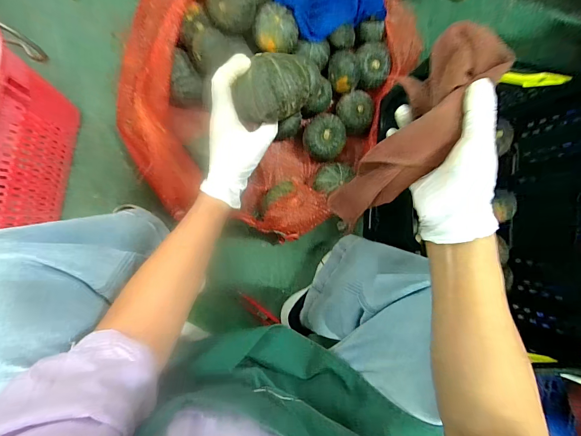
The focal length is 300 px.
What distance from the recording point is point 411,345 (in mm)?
366

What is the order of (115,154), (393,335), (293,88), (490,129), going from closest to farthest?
(490,129) → (293,88) → (393,335) → (115,154)

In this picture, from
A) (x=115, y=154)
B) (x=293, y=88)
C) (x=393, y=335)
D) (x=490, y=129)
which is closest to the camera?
(x=490, y=129)

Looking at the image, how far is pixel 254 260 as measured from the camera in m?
0.774

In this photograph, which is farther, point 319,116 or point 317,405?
point 319,116

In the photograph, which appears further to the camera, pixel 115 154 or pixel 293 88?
pixel 115 154

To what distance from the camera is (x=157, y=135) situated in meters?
0.644

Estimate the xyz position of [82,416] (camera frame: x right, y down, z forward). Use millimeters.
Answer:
(-141, 134, 203)

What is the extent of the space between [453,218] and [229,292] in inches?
23.80

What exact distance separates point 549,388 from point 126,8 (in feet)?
4.894

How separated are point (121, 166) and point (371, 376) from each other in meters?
0.721

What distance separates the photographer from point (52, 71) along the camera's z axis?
72.2 cm

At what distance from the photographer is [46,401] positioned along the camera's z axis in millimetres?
210

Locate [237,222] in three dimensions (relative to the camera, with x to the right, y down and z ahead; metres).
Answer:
(-0.136, 0.012, 0.771)

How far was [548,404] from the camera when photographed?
33.44 inches

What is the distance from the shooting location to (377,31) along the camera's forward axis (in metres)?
0.748

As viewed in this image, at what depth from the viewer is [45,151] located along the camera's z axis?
605 mm

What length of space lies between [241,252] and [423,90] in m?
0.585

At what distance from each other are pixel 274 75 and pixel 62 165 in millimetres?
607

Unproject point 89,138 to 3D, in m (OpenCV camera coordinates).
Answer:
(-0.482, -0.191, 0.720)

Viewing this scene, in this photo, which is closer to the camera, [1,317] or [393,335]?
[1,317]

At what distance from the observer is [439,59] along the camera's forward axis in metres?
0.282

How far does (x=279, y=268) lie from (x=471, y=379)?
0.544m
